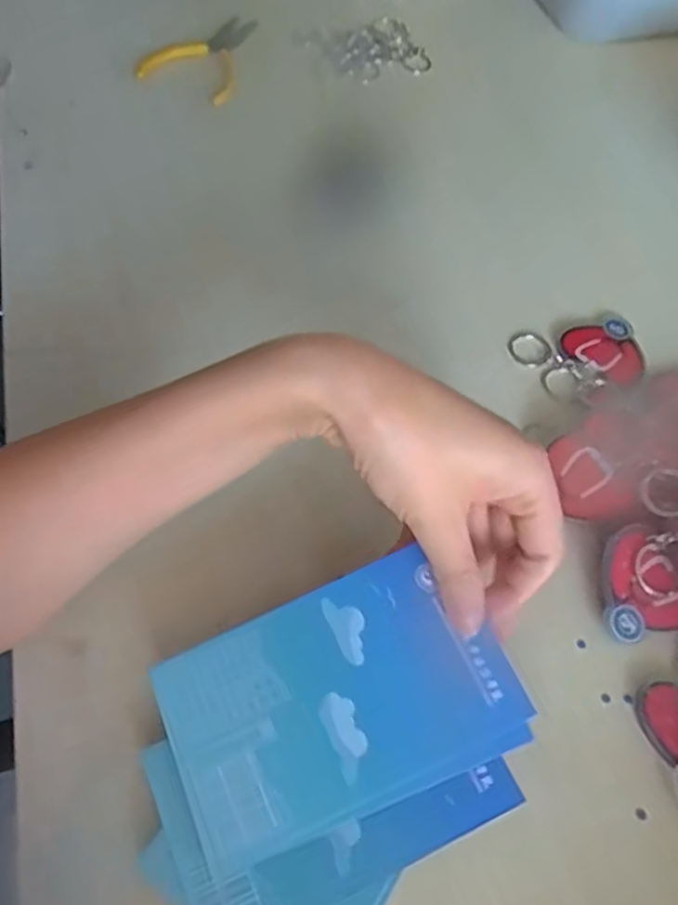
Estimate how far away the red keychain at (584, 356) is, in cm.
41.3
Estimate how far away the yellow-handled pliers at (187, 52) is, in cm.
54.1
